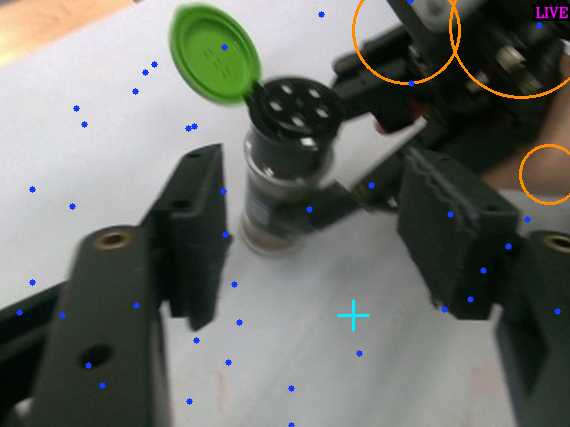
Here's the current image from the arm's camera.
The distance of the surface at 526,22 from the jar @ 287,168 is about 3.8 inches.
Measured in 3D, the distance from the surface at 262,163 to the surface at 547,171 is 5.1 inches.
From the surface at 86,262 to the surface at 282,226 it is 5.3 inches.
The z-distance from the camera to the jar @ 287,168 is 6.5 inches.
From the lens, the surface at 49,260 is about 8.6 inches away.
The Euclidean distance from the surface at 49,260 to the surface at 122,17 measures 9.1 inches.
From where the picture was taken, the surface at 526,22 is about 4.8 inches away.
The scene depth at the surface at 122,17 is 13.3 inches.
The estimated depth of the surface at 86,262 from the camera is 2.8 inches.
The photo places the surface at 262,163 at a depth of 6.6 inches.
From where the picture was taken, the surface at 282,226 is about 8.0 inches away.
